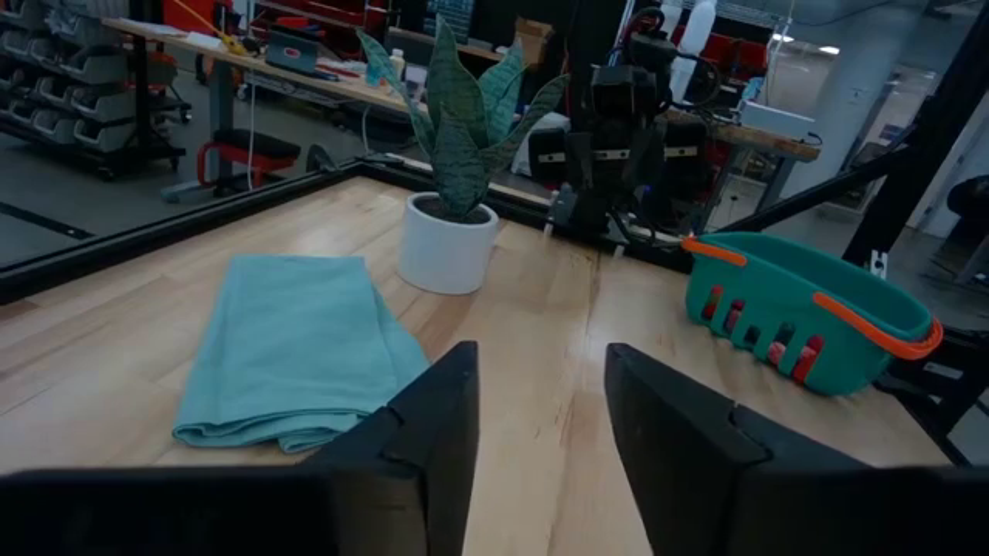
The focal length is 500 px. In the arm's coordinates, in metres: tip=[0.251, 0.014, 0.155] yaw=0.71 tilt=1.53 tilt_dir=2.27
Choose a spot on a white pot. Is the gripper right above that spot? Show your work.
White pot: pixel (444, 255)
Going straight down, the gripper lands: below the image
Error right in the image ≈ -0.034 m
Error up in the image ≈ 0.359 m
Image right, in the arm's axes = (cos(yaw), sin(yaw)) = (cos(0.71), sin(0.71)) = (0.758, 0.652)
Image up, in the arm's axes = (-sin(yaw), cos(yaw)) = (-0.652, 0.758)
Move = error right × image right + error up × image up = -0.034 × (0.758, 0.652) + 0.359 × (-0.652, 0.758) = (-0.260, 0.250) m
Goal = tip + move = (0.251, 0.014) + (-0.260, 0.250) = (-0.009, 0.264) m
Distance to move = √((-0.260)² + 0.250²) = 0.361 m
Lined up (within 0.02 m)? 0.361 ≥ 0.02, so no
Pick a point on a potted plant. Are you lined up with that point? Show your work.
Potted plant: pixel (469, 138)
Going straight down, the gripper lands: below the image
Error right in the image ≈ -0.038 m
Error up in the image ≈ 0.347 m
Image right, in the arm's axes = (cos(yaw), sin(yaw)) = (cos(0.71), sin(0.71)) = (0.758, 0.652)
Image up, in the arm's axes = (-sin(yaw), cos(yaw)) = (-0.652, 0.758)
Move = error right × image right + error up × image up = -0.038 × (0.758, 0.652) + 0.347 × (-0.652, 0.758) = (-0.255, 0.238) m
Goal = tip + move = (0.251, 0.014) + (-0.255, 0.238) = (-0.004, 0.252) m
Distance to move = √((-0.255)² + 0.238²) = 0.349 m
Lined up (within 0.02 m)? 0.349 ≥ 0.02, so no
